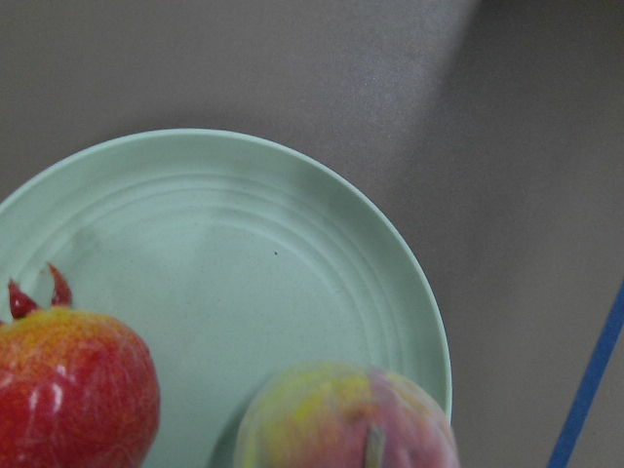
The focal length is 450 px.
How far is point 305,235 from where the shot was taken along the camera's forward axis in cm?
22.2

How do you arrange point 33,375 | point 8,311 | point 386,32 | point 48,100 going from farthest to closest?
1. point 386,32
2. point 48,100
3. point 8,311
4. point 33,375

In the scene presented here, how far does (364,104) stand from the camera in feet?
0.79

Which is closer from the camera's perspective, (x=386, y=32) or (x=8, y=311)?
(x=8, y=311)

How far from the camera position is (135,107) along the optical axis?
0.746ft

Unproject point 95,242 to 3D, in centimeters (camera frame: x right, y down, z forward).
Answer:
(-10.1, 0.5, 21.0)

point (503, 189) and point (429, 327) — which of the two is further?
point (503, 189)

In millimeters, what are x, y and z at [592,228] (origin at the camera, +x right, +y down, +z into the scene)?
(155, -2, 248)

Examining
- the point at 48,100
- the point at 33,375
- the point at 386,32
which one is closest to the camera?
the point at 33,375

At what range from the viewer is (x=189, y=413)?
0.698 feet

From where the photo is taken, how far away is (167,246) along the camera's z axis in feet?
0.71

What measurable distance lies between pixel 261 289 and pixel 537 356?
0.15 m

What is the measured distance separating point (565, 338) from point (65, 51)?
301 millimetres

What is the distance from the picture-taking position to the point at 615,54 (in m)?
0.26

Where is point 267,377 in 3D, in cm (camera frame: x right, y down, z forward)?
(-2.2, 7.0, 21.7)

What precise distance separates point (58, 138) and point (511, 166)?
23.6cm

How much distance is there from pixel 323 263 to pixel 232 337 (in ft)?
0.19

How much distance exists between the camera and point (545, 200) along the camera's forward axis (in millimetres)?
246

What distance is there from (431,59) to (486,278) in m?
0.12

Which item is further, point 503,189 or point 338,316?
point 503,189

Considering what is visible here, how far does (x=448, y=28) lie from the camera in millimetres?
248

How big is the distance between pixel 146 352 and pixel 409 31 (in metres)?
0.21

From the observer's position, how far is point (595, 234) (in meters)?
0.25
